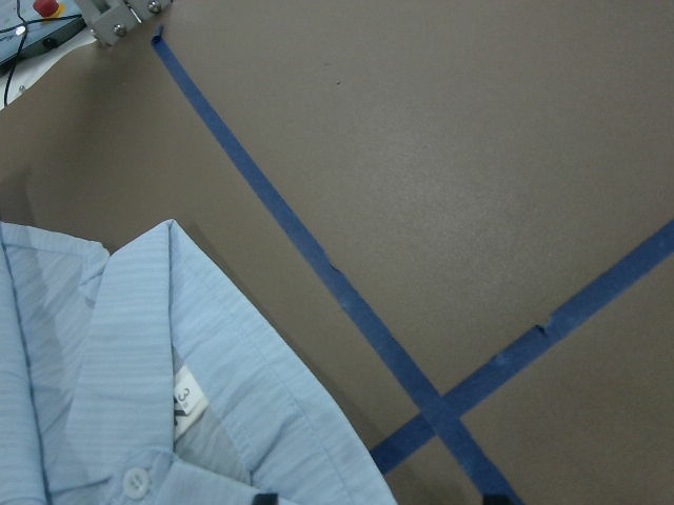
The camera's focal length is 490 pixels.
How far off is pixel [602, 462] from whoever took this picture? Reply in plain English.
15.9 cm from the camera.

which one is more distant pixel [82, 67] or pixel [91, 449]
Reply in plain English.
Pixel [82, 67] is deeper.

Is pixel [38, 287] more in the foreground than pixel [252, 40]? Return a boolean.
True

From the camera, how far is pixel [625, 118]? Reply in plain English.
Close to 22.3 cm.

How far is pixel [214, 133] from me, looking through this camera? Reply in plain English.
That's 30.7 cm.

Give me the direct distance from pixel [38, 287] to pixel [252, 40]. Reply in plain English.
That's roughly 21.4 cm.

